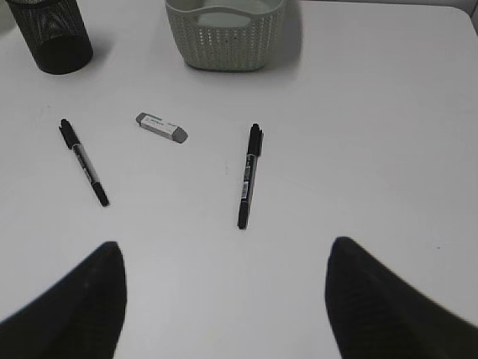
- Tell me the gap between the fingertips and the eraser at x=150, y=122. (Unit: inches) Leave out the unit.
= 15.1
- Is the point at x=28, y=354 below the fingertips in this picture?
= yes
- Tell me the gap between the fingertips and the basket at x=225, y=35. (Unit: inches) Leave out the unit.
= 16.6
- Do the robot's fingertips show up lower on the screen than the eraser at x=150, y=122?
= yes
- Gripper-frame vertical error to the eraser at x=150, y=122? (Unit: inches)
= down 2.3
